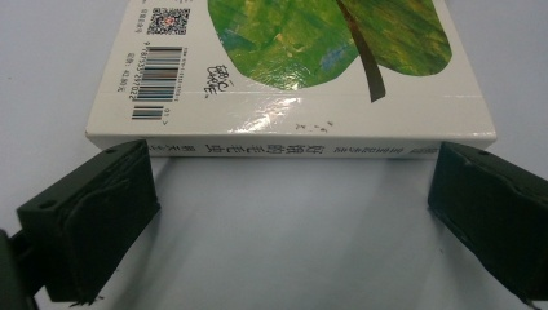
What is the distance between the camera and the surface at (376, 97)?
8.5 cm
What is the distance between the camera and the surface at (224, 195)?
9.6 cm
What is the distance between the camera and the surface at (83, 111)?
10.8 cm
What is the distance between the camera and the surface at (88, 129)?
8.0 cm
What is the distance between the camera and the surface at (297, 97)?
8.4 cm
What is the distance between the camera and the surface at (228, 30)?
9.2 cm
